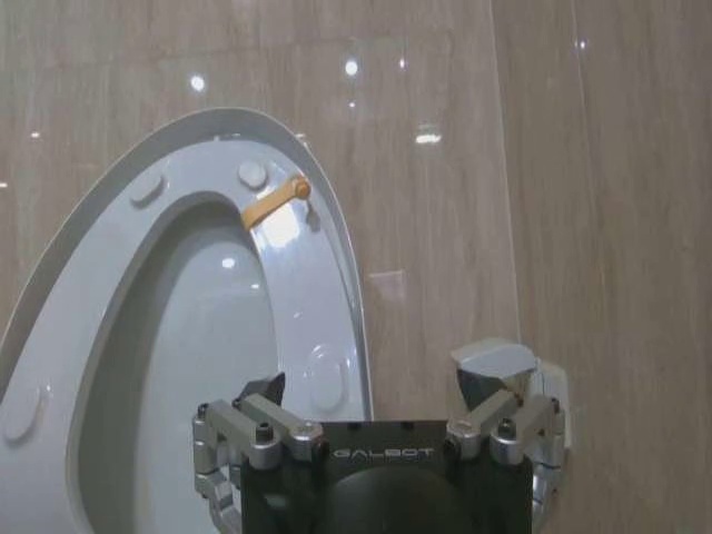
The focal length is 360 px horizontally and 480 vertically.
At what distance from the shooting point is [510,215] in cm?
69.9

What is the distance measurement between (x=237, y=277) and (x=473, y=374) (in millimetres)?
361

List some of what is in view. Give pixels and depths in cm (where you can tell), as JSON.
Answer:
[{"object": "toilet lid", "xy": [239, 150], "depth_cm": 45.9}, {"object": "yellow tag", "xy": [273, 205], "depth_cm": 41.1}, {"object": "ring-shaped seat", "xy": [299, 299]}, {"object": "beige tiled wall", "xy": [468, 167], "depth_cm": 71.4}, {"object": "small white box", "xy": [495, 362], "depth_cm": 55.5}]

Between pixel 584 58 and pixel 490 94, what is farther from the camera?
pixel 490 94

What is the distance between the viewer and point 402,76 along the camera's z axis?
73.5 cm

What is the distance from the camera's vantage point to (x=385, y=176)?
71.6cm

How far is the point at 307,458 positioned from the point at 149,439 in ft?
1.150

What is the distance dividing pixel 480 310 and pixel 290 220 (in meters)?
0.419

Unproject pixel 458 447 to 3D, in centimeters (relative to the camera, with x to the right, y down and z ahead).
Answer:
(3.7, 5.0, 13.4)

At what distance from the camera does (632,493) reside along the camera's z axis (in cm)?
40.1

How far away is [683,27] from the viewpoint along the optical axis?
0.318 metres

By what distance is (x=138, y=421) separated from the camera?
15.55 inches

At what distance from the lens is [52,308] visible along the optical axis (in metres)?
0.391

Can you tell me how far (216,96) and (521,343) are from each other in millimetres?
696

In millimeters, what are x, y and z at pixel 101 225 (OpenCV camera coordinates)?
(-312, -40, 432)

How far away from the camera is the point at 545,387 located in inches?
21.22

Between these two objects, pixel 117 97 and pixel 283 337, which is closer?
pixel 283 337

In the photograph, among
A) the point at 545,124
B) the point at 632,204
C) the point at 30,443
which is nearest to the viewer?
the point at 30,443
